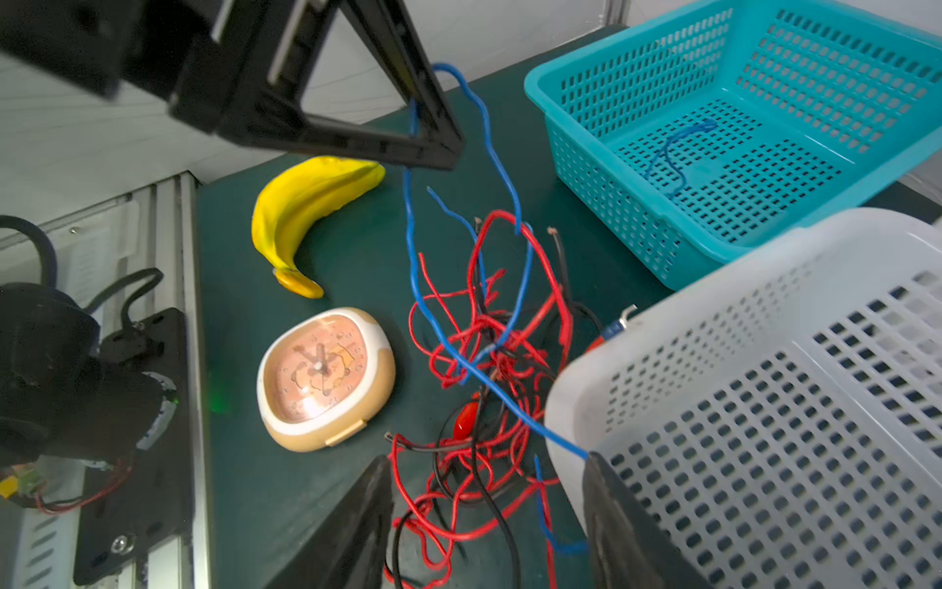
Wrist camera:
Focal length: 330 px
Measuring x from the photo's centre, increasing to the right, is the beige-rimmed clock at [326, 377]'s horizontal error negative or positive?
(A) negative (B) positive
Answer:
A
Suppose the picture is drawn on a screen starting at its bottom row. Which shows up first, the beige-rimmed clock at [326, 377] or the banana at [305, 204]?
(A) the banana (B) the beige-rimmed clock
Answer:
B
